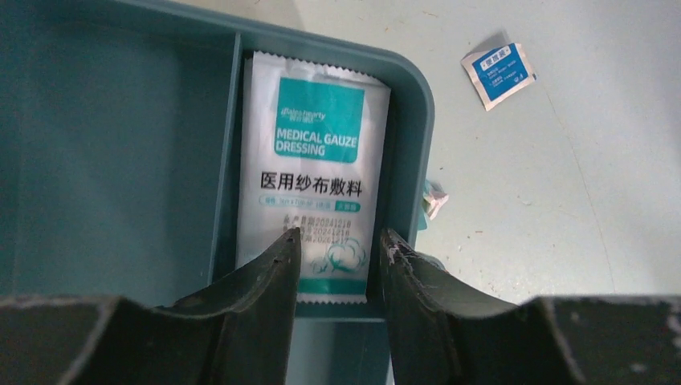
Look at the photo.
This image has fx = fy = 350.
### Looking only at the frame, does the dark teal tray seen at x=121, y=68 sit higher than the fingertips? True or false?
true

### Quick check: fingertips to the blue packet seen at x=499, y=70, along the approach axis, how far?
17.6 cm

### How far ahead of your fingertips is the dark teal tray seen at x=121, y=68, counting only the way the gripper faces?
3.7 cm

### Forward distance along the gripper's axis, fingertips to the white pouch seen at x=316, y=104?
3.8 cm

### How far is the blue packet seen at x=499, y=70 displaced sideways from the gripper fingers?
right: 13.0 cm

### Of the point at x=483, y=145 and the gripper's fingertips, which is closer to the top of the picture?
the point at x=483, y=145

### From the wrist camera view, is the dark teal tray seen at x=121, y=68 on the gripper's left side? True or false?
true

